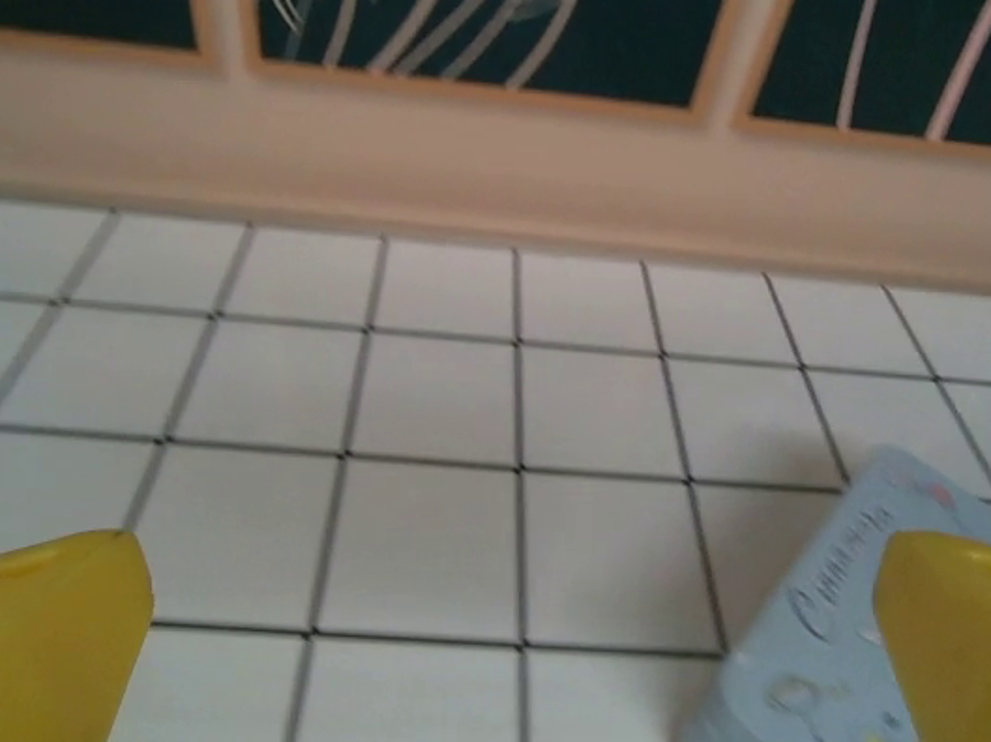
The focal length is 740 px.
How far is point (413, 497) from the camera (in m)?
0.402
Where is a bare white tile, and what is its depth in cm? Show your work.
Pixel: (424, 555)
Endpoints: (334, 545), (516, 556)
Apparent size = √((516 − 334)² + (556 − 545)²) = 182 px
Actual size ≈ 9.3 cm
Distance from the camera = focal length × actual size ÷ apparent size = 740 × 9.3 ÷ 182 = 37.8 cm
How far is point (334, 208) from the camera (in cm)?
58.1
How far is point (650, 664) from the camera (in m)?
0.350
